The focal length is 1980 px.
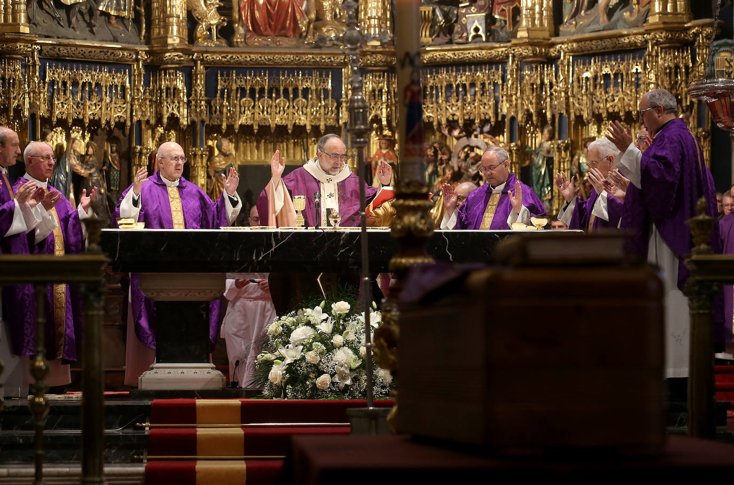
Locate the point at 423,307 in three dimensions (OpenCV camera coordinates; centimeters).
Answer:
(14, 16, 482)

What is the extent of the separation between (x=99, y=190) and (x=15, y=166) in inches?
499

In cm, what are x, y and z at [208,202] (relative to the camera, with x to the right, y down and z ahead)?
(-132, -33, 1658)

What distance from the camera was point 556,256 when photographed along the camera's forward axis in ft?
13.8

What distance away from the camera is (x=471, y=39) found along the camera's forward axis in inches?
929

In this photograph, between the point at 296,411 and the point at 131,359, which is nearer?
the point at 296,411

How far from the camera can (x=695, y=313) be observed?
7035 mm

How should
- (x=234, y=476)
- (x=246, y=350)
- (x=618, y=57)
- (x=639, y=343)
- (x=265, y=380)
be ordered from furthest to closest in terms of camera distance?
(x=618, y=57) → (x=246, y=350) → (x=265, y=380) → (x=234, y=476) → (x=639, y=343)

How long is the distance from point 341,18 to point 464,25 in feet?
5.10

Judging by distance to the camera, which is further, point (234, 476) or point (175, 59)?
point (175, 59)

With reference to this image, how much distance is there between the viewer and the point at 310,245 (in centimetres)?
1186

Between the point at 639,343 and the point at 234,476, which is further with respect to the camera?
the point at 234,476

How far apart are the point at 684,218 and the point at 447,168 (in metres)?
10.9

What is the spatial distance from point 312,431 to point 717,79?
630 cm

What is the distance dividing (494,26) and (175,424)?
13996mm

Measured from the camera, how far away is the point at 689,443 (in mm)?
4797

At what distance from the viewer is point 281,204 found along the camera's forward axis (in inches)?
639

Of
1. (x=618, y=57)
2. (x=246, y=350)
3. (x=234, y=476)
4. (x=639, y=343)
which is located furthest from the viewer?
(x=618, y=57)

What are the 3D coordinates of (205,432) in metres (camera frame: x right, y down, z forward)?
(-0.79, 0.93, 9.70)

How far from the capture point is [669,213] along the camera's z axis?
482 inches

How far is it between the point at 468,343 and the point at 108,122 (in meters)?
18.9

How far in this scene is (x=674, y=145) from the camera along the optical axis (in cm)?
1235

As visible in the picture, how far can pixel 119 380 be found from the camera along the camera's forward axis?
54.9 feet
